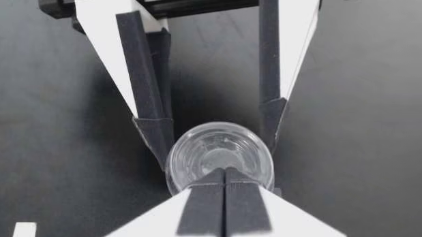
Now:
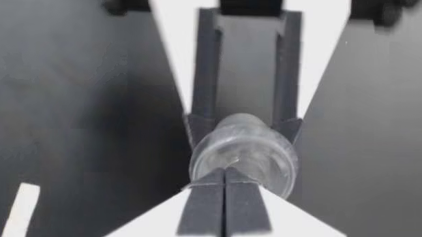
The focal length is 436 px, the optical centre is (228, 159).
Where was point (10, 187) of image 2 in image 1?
[5, 230]
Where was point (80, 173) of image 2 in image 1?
[75, 201]
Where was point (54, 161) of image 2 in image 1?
[46, 193]
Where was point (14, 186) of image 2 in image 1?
[9, 228]
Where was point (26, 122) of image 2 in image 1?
[13, 159]
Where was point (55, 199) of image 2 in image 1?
[53, 234]
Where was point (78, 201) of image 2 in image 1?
[77, 231]
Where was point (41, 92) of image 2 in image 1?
[25, 125]
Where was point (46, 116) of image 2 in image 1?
[32, 149]
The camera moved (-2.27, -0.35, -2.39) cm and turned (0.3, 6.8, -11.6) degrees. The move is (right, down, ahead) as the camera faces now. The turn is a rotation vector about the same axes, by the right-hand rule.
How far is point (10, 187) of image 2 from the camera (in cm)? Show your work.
Match in image 1: (5, 230)
Lens distortion: small
Without the rotation = (5, 230) rotated by (-0.3, -6.8, 11.6) degrees = (-76, 182)
Shift in x = -76 - 10 = -86 px
Pixels from centre = -76 - 228 = -304 px
Depth = (focal length * move right - pixels from centre * move ahead) / shift = (436 * (-2.27) - (-304) * (-2.39)) / (-86) = (-989.72 - 726.56) / (-86) = -1716.28 / (-86) = 20.0 cm
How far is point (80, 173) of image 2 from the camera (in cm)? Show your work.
Match in image 1: (75, 201)
Lens distortion: small
Without the rotation = (75, 201) rotated by (-0.3, -6.8, 11.6) degrees = (8, 167)
Shift in x = 8 - 80 = -72 px
Pixels from centre = 8 - 228 = -220 px
Depth = (focal length * move right - pixels from centre * move ahead) / shift = (436 * (-2.27) - (-220) * (-2.39)) / (-72) = (-989.72 - 525.8) / (-72) = -1515.52 / (-72) = 21.0 cm
